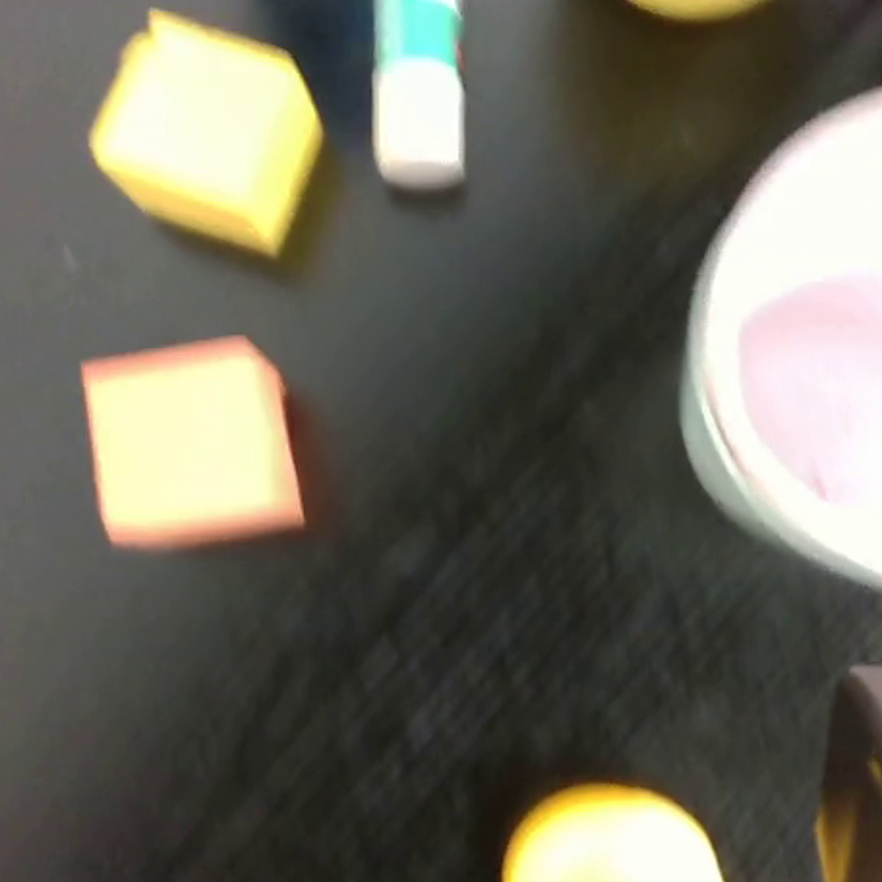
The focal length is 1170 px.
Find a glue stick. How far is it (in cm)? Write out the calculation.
Position in the image: (420, 97)
Edges: (374, 85), (461, 85)
Apparent span = 461 - 374 = 87 px
Real span ≈ 2.1 cm
Distance from the camera = focal length * real span / apparent span = 1170 * 2.1 / 87 = 28.2 cm
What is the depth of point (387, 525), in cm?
28.6
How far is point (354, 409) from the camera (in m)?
0.293
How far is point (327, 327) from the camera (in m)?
0.298
